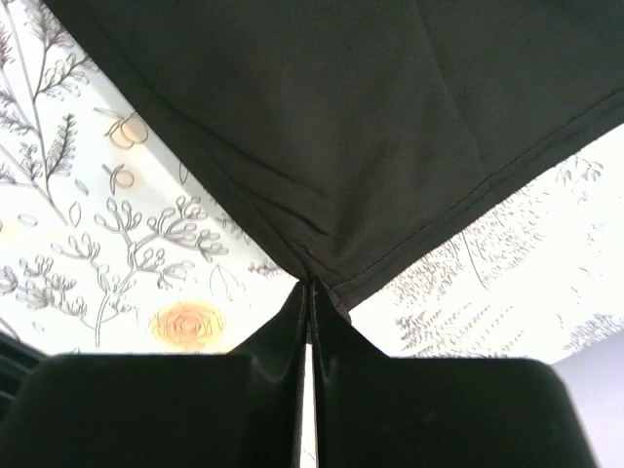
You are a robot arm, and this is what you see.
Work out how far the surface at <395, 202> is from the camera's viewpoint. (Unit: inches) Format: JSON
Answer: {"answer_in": 7.3}
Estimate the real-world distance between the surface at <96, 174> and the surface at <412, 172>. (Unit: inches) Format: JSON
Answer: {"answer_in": 5.2}
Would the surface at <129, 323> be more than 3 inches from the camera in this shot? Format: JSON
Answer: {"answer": true}
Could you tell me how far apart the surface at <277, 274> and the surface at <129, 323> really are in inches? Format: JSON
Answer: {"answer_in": 3.1}
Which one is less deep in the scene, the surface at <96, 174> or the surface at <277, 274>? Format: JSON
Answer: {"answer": "surface at <96, 174>"}
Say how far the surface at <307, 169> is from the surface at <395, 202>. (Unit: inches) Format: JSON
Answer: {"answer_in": 1.9}
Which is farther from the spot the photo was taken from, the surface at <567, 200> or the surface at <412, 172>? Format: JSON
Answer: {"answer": "surface at <567, 200>"}
